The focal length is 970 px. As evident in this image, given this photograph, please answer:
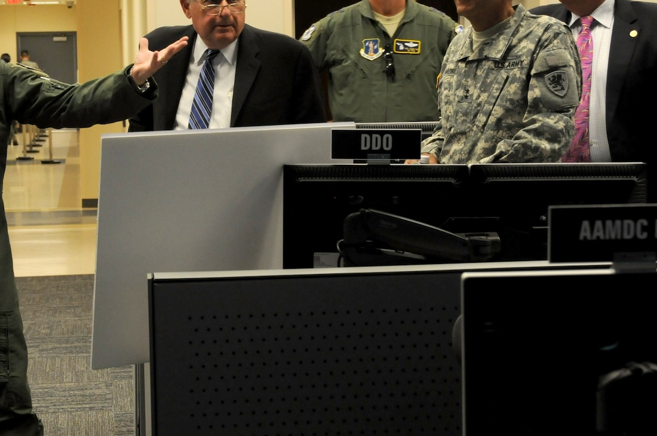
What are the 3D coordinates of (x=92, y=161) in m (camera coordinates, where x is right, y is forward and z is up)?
(-2.34, 9.51, 0.56)

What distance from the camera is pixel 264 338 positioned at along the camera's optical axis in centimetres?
151

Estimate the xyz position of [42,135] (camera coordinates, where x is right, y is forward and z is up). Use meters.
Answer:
(-6.31, 21.05, 1.82)

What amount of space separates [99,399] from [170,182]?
8.43 ft

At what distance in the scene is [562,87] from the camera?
7.75 feet

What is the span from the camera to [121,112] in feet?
7.98

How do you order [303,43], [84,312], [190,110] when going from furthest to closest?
[84,312], [303,43], [190,110]

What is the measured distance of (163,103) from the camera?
3101 millimetres

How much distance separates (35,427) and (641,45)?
85.7 inches

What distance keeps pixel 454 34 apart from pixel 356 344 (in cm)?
249

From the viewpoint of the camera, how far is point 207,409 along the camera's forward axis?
1.52 m

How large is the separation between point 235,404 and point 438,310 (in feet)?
1.14

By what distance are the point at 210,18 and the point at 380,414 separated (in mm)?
1730

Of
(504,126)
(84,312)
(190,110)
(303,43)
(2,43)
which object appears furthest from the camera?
(2,43)

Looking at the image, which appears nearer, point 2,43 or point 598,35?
point 598,35

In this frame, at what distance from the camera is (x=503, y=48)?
7.99ft

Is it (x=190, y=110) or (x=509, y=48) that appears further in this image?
(x=190, y=110)

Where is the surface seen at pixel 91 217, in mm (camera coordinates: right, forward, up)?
(-2395, 9702, 1)

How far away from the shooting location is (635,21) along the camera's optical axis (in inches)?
126

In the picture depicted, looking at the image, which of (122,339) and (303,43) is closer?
(122,339)

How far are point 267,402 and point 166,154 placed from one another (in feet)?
1.45

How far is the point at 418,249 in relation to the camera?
1.61m

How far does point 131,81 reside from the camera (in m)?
2.40
